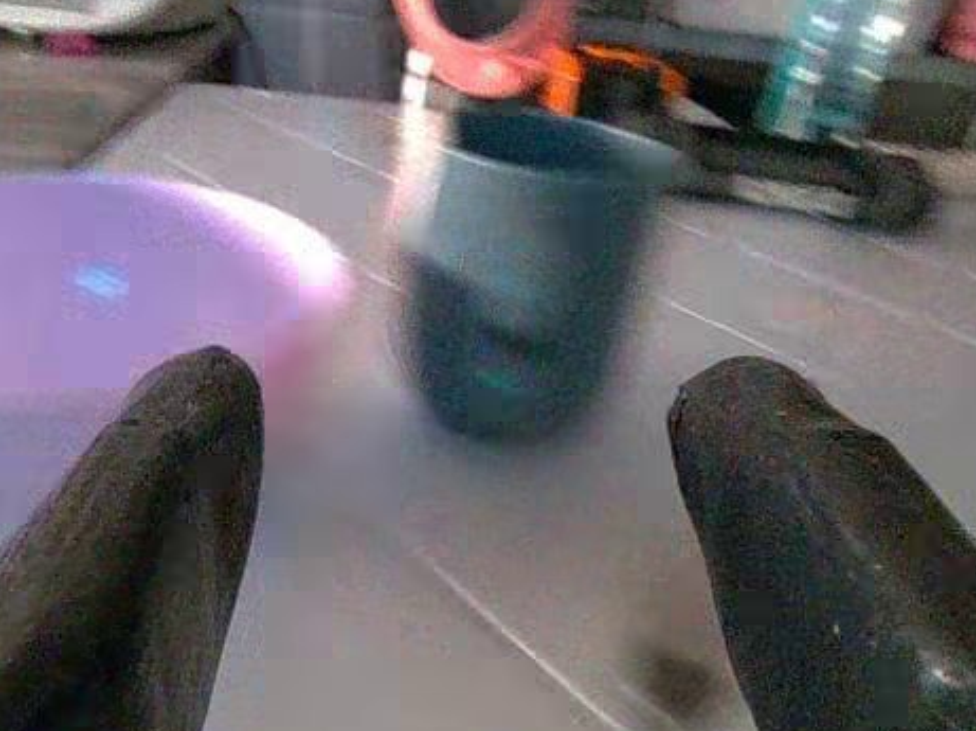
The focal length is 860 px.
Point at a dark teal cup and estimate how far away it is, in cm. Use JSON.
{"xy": [523, 248], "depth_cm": 22.2}
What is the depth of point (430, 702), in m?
0.179
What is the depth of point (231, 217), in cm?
27.0
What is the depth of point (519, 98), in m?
0.681
